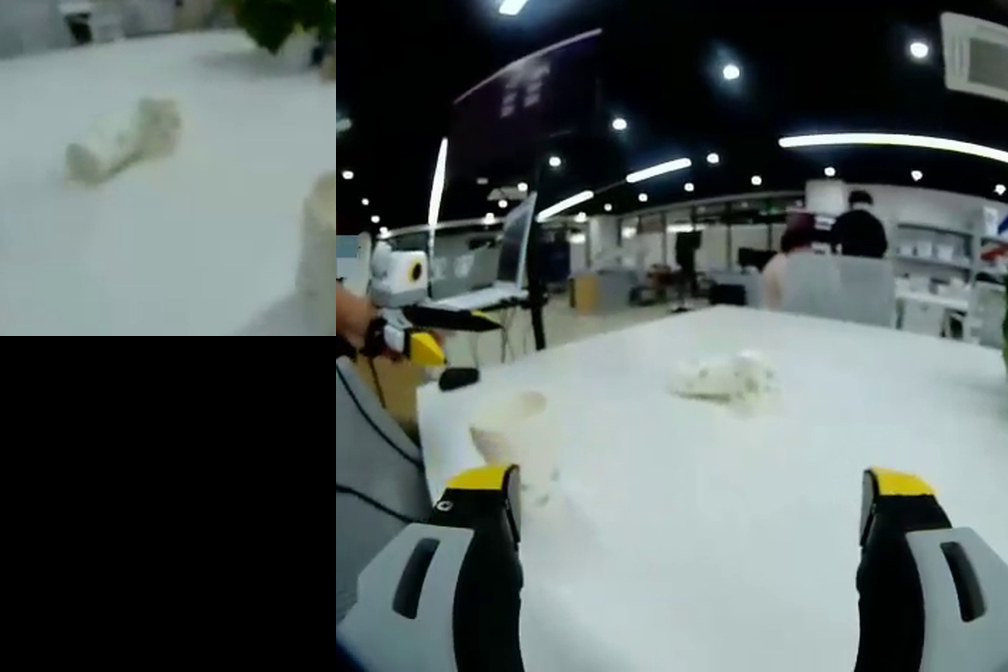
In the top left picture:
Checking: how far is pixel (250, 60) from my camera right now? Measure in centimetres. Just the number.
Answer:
97.4
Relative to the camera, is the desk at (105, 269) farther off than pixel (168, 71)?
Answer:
No.
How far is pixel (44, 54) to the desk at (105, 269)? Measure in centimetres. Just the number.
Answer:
98.0
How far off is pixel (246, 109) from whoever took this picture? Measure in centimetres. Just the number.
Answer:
62.1
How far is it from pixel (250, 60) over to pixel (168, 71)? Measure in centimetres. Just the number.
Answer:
27.8
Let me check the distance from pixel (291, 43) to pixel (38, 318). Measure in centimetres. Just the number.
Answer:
82.2
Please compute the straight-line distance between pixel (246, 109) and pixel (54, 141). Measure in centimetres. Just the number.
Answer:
34.1
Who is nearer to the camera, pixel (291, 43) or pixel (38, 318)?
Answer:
pixel (38, 318)
